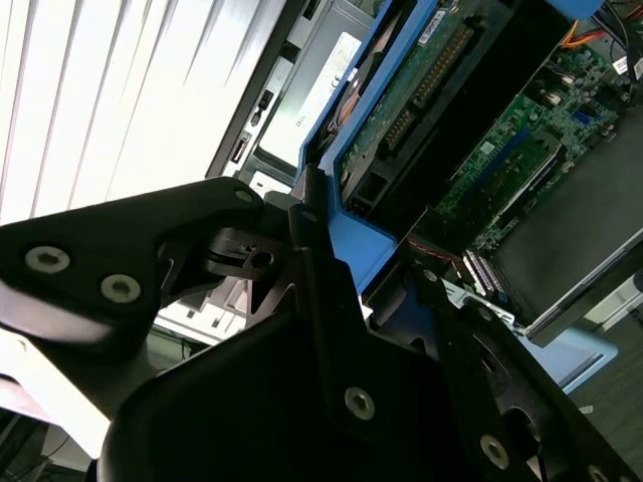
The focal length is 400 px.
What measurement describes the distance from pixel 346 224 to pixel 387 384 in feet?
0.22

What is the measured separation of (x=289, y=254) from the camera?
0.341ft

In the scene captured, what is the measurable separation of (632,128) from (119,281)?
50.4 centimetres

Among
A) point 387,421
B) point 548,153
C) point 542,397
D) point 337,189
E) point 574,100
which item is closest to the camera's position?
point 387,421

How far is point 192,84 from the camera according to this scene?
16.90 inches

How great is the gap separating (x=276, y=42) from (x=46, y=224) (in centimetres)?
22.0

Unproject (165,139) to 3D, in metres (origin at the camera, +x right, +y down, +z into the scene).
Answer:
(-0.180, -0.116, 0.461)

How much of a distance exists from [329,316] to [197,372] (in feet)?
0.09

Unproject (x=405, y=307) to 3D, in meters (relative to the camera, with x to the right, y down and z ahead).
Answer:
(0.025, 0.021, 0.119)

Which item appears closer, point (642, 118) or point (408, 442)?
point (408, 442)

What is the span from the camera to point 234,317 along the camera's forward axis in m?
0.61

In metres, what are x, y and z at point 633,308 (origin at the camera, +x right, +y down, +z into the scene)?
(0.470, 0.106, 0.591)

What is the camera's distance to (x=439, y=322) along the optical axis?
101 millimetres

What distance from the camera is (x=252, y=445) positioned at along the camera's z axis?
0.06m

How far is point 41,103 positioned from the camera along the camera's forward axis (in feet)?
1.44

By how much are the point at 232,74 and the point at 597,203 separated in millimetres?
398

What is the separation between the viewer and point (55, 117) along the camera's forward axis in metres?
0.45

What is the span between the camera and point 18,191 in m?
0.50

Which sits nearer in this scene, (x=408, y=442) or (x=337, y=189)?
(x=408, y=442)

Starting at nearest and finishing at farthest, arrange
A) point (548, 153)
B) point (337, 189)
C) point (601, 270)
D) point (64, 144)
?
point (337, 189) → point (601, 270) → point (548, 153) → point (64, 144)

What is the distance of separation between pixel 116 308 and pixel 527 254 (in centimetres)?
47.4

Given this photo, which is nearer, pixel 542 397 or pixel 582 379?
pixel 542 397

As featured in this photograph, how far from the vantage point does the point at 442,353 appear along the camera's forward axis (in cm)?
8.8
